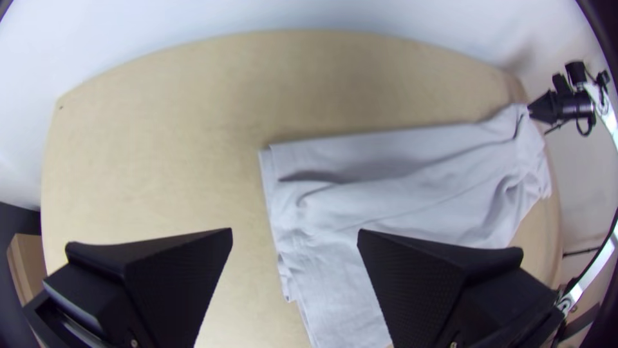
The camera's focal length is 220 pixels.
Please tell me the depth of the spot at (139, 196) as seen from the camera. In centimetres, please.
17.7
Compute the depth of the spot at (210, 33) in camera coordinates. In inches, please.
9.6
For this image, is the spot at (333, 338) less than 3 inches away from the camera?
No.
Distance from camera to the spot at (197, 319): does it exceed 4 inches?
No.
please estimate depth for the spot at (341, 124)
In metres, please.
0.226
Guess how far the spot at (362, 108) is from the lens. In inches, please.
9.3
